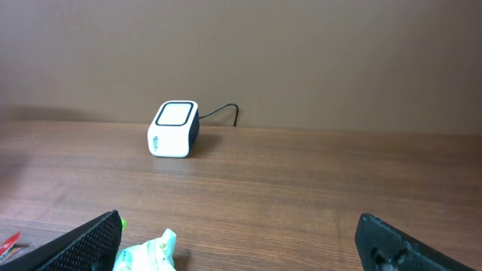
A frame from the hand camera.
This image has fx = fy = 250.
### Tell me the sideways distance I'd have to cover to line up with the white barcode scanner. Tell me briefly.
5 in left to line up with the white barcode scanner.

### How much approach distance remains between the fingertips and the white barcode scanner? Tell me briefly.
I'd say 15 in.

